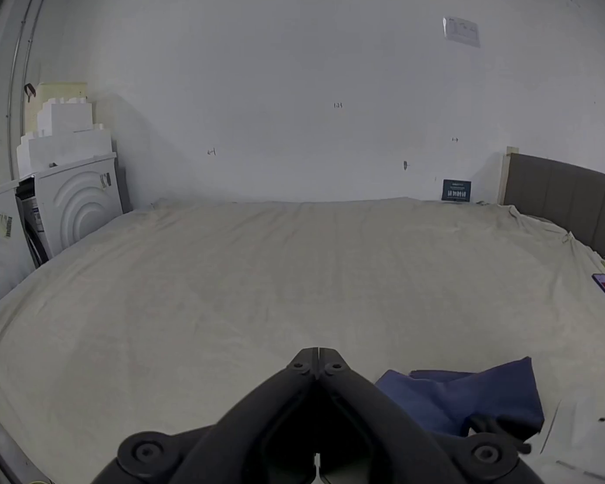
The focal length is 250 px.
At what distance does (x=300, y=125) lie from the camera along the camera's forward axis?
1.09 m

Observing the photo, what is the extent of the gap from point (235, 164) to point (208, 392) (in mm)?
1116

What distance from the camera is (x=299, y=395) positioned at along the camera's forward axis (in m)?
0.07

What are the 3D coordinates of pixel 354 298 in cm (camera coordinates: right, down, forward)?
(9.6, 10.4, 44.2)

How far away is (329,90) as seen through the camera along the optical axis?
1.01 m

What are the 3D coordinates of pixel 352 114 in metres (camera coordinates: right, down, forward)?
(0.227, -0.602, 1.048)

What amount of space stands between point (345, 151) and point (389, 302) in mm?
886

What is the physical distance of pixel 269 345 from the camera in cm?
34.4

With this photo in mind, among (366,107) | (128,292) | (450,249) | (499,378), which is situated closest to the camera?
(499,378)

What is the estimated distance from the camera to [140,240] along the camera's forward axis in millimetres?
731

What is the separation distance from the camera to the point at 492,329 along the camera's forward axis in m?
0.32

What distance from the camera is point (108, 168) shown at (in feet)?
3.45

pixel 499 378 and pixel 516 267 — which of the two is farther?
pixel 516 267

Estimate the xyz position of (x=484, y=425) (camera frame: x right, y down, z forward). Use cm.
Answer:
(17.6, 18.3, 15.4)

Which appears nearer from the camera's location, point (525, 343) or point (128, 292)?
point (525, 343)

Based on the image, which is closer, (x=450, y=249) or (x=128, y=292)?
(x=128, y=292)

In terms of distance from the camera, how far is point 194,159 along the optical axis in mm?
1198

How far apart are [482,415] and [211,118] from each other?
140.1 centimetres

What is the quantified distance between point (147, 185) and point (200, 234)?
0.84 metres

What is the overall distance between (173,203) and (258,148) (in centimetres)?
52.4

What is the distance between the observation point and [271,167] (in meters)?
1.18

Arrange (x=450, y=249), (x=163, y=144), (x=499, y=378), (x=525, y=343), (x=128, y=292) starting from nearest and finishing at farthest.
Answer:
(x=499, y=378) → (x=525, y=343) → (x=128, y=292) → (x=450, y=249) → (x=163, y=144)

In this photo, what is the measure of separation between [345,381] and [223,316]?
0.36m
